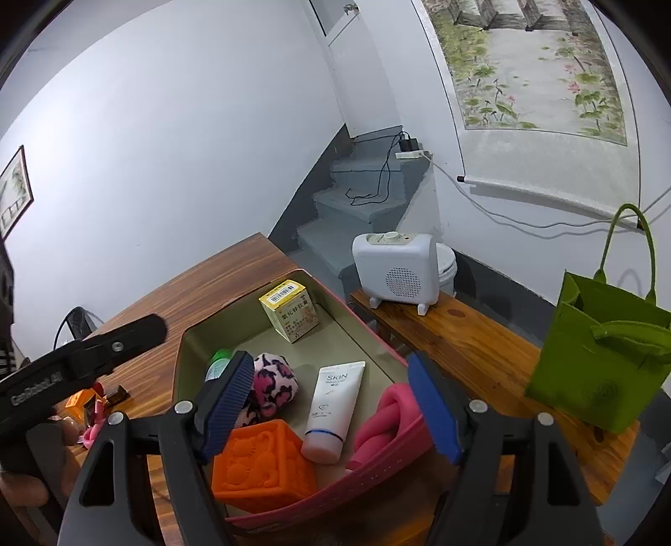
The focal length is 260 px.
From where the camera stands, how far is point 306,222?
2002 mm

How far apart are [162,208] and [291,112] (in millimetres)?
1190

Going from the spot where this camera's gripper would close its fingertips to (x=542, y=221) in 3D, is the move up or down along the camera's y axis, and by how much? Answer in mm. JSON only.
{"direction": "up", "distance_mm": 272}

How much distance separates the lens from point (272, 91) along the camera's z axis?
1.480 meters

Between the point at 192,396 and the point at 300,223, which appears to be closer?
the point at 192,396

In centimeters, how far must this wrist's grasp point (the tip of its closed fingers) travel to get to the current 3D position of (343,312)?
11.4

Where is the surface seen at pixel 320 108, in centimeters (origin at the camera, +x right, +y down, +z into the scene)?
(-7.4, -137.6, 165.3)

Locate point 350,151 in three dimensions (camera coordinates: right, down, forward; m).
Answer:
(0.170, -1.094, 1.876)

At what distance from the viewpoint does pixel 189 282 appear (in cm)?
63.1

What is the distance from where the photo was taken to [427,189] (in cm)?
118.9

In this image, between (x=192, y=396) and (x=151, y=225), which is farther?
(x=151, y=225)

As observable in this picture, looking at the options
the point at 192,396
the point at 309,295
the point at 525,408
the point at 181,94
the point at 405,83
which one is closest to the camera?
the point at 192,396

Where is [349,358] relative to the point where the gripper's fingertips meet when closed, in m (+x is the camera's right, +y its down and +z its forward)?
(0.018, 0.035, 0.120)

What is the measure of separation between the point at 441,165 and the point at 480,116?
0.394 meters

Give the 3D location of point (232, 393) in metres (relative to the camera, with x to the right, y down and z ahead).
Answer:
(-0.038, 0.041, 0.089)

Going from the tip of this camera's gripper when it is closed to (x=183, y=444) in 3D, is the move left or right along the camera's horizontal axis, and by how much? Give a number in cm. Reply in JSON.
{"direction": "left", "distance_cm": 4.3}

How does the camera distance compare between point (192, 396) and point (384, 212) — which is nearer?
point (192, 396)

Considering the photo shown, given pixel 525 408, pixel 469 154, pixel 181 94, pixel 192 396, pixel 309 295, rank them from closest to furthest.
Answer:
pixel 192 396 < pixel 309 295 < pixel 525 408 < pixel 469 154 < pixel 181 94

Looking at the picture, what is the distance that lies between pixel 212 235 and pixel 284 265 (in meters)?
1.533

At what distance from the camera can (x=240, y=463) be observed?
0.127 metres

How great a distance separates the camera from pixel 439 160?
1.055 m

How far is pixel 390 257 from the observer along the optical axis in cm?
66.3

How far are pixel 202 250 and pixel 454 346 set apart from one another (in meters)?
1.812

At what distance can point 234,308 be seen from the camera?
0.307 metres

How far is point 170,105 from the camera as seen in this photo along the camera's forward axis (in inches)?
49.12

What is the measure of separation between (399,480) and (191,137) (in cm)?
204.8

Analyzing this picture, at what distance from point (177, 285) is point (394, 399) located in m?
0.692
